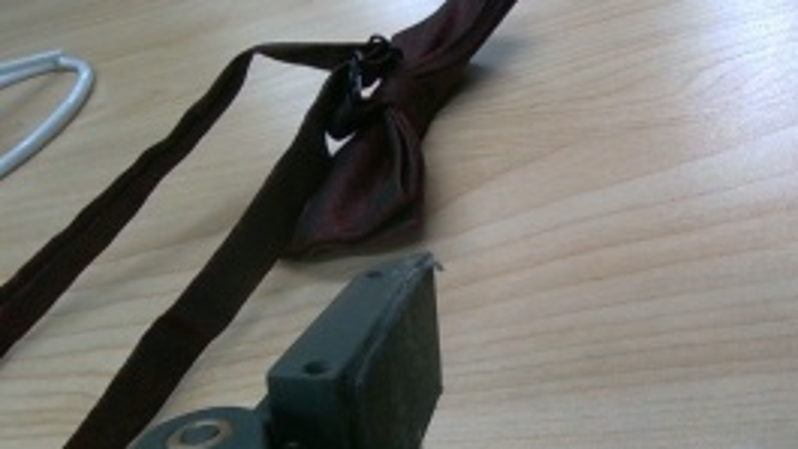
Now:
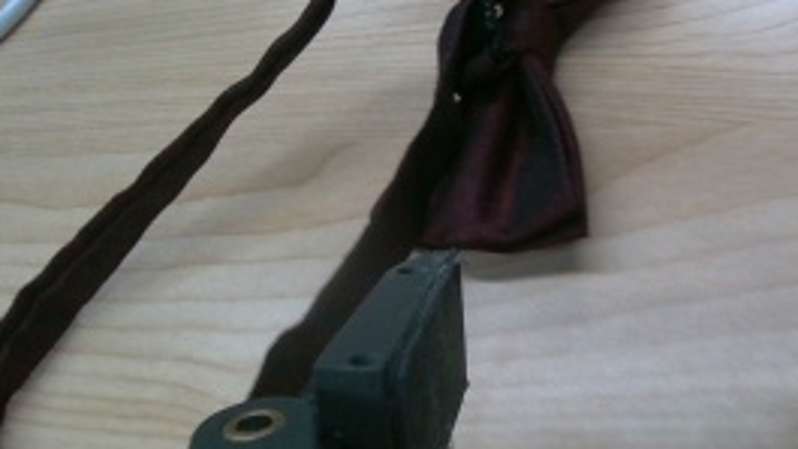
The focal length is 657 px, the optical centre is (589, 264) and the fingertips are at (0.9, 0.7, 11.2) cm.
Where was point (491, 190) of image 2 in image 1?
[348, 202]
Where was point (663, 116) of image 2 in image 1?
[506, 148]
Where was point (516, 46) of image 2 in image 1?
[379, 100]
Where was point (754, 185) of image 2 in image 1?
[569, 185]
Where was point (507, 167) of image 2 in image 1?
[367, 188]
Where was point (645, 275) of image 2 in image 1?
[473, 260]
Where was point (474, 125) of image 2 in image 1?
[341, 157]
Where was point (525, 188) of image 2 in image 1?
[375, 197]
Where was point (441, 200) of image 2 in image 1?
[308, 213]
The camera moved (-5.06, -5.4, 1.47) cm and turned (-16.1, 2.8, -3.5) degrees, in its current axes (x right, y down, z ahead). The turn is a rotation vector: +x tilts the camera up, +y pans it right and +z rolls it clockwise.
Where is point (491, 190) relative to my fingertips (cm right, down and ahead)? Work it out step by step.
Same point in image 1: (348, 202)
Lens distortion: small
With the camera's turn undone = (348, 202) rotated by (16.1, -2.8, 3.5) degrees = (302, -16)
Disparity in y = -16 - 190 = -206 px
Pixels from centre = -16 - 264 = -280 px
Depth = (focal length * move down - pixels from centre * move ahead) / disparity = (657 * (-5.4) - (-280) * 1.47) / (-206) = (-3547.8 - (-411.6)) / (-206) = -3136.2 / (-206) = 15.2 cm
Right of the camera = (x - centre x) * depth / focal length = (491 - 589) * 15.2 / 657 = -2.3 cm
Down from the camera = (y - centre y) * depth / focal length = (190 - 264) * 15.2 / 657 = -1.7 cm
Offset = (right, down, depth) - fingertips = (-2.3, -1.7, 15.2) - (0.9, 0.7, 11.2) = (-3.2, -2.4, 4.0) cm
Between the fingers? no
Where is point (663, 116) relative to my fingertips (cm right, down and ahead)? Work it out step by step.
Same point in image 1: (506, 148)
Lens distortion: small
With the camera's turn undone = (506, 148) rotated by (16.1, -2.8, 3.5) degrees = (477, -66)
Disparity in x = 477 - 663 = -186 px
Pixels from centre = 477 - 589 = -112 px
Depth = (focal length * move right - pixels from centre * move ahead) / disparity = (657 * (-5.06) - (-112) * 1.47) / (-186) = (-3324.42 - (-164.64)) / (-186) = -3159.78 / (-186) = 17.0 cm
Right of the camera = (x - centre x) * depth / focal length = (663 - 589) * 17.0 / 657 = 1.9 cm
Down from the camera = (y - centre y) * depth / focal length = (116 - 264) * 17.0 / 657 = -3.8 cm
Offset = (right, down, depth) - fingertips = (1.9, -3.8, 17.0) - (0.9, 0.7, 11.2) = (1.0, -4.5, 5.8) cm
Between the fingers? no
